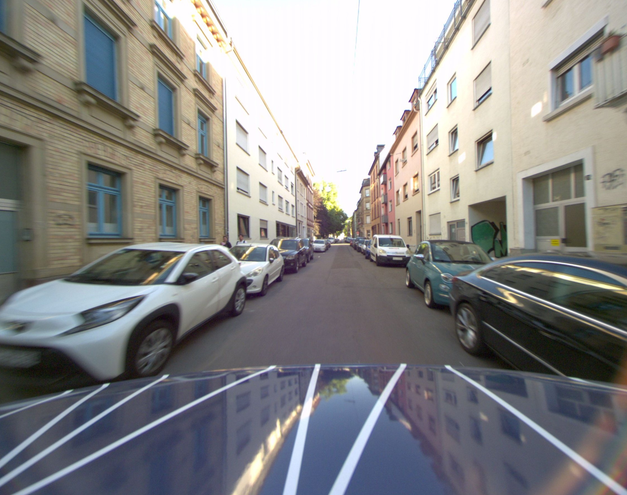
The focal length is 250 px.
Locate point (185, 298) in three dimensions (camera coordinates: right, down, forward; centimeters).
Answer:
(-181, 72, 366)

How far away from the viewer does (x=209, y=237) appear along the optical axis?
11619 mm

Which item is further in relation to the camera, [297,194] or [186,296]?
[297,194]

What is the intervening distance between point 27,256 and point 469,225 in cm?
1470

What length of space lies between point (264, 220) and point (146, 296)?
16.4 metres

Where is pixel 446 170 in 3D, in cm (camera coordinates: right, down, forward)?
(767, -444, 1424)

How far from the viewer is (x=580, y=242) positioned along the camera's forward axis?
8112 mm

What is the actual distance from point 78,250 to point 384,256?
11.5m

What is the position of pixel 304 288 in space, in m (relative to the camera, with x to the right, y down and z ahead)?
(-0.29, 1.38, 8.53)

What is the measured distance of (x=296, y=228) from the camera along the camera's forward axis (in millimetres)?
32467

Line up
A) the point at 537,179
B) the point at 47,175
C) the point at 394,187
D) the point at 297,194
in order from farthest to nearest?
the point at 297,194 > the point at 394,187 > the point at 537,179 > the point at 47,175

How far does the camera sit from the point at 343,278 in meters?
10.3

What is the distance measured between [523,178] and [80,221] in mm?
12557

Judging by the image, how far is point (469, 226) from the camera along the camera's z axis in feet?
39.1

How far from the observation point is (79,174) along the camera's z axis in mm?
5744

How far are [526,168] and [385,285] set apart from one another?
597 centimetres

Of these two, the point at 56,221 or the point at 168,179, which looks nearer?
the point at 56,221

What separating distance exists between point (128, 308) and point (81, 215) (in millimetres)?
4492

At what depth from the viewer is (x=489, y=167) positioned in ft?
33.1

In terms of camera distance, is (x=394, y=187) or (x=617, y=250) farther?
(x=394, y=187)

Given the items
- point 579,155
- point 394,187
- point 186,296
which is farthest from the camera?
point 394,187

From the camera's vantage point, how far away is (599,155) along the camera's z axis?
18.7 feet

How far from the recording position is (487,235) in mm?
11792
